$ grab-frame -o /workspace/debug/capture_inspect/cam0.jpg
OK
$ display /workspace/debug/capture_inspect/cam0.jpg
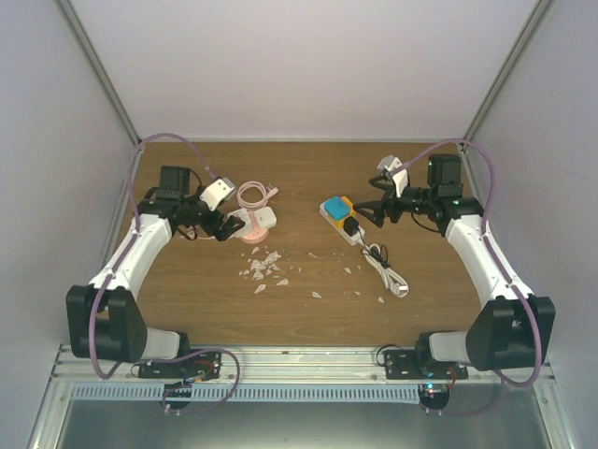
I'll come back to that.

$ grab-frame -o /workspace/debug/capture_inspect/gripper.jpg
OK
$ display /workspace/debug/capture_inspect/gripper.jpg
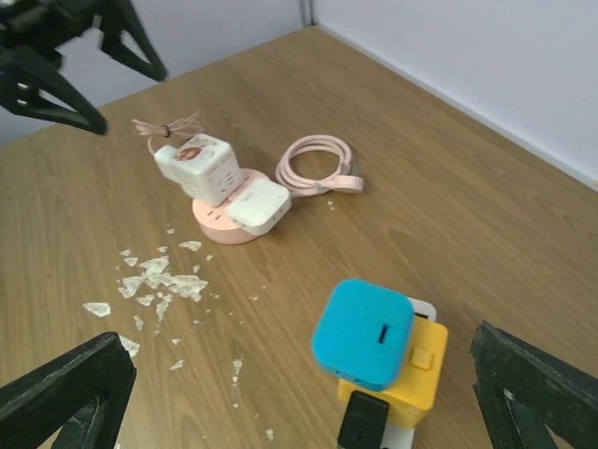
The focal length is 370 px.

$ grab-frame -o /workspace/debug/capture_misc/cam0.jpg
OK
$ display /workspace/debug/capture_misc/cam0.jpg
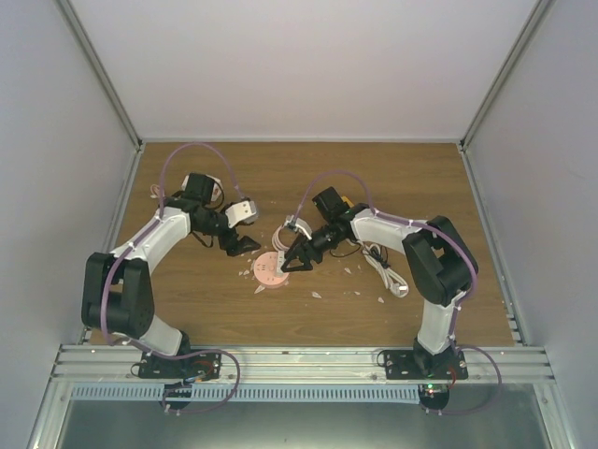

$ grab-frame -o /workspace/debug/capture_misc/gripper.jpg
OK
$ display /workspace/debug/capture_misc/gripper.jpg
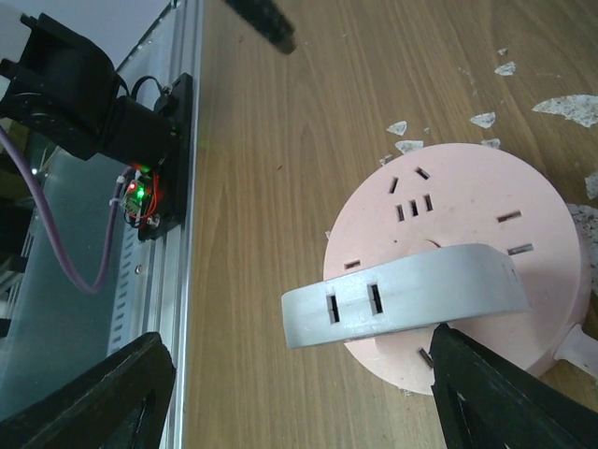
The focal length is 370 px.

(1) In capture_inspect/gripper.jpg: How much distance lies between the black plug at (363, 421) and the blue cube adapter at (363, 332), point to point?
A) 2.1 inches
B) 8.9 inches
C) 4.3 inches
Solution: A) 2.1 inches
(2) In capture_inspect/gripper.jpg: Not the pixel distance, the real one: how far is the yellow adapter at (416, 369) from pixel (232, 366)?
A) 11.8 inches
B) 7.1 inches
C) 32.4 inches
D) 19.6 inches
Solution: B) 7.1 inches
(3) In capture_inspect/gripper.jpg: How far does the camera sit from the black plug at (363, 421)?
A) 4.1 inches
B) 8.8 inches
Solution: B) 8.8 inches
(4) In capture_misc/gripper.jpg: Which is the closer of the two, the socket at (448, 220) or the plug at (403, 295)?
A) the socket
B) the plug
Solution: B) the plug
